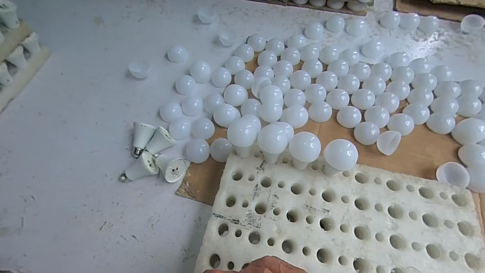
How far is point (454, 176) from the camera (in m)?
0.577
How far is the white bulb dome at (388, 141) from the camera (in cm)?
63.5
